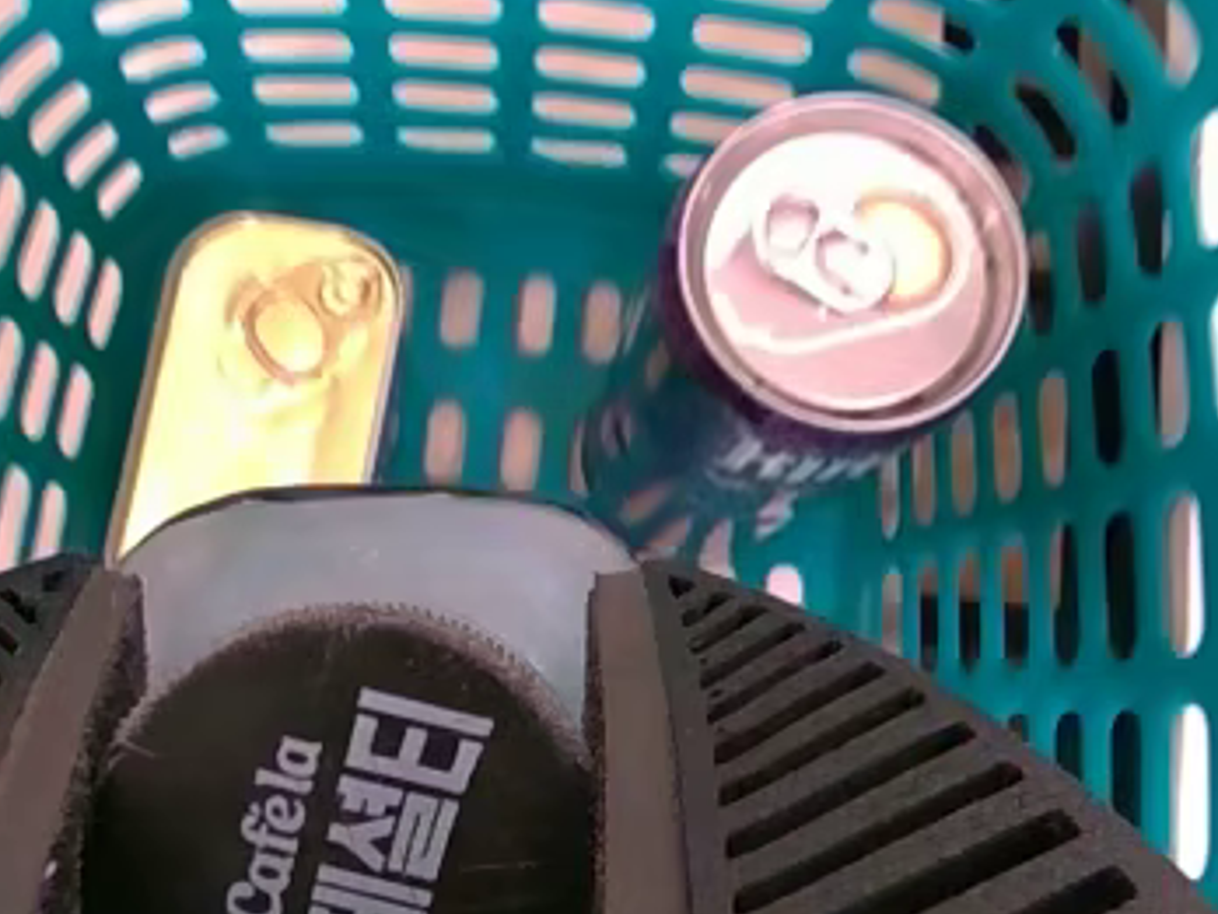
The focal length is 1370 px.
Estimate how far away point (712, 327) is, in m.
0.21
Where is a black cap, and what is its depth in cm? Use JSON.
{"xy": [341, 824], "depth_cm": 10.2}
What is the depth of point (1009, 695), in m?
0.26
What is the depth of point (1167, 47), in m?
0.23
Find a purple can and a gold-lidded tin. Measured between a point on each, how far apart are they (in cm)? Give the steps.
Purple can: at (838, 288), depth ~ 21.2 cm
Gold-lidded tin: at (278, 313), depth ~ 31.7 cm
Difference in the image plane ~ 10.1 cm
Depth difference = 31.7 - 21.2 = 10.5 cm
Total distance = sqrt(difference in the image plane**2 + depth difference**2) = sqrt(10.1**2 + 10.5**2) = 14.6 cm
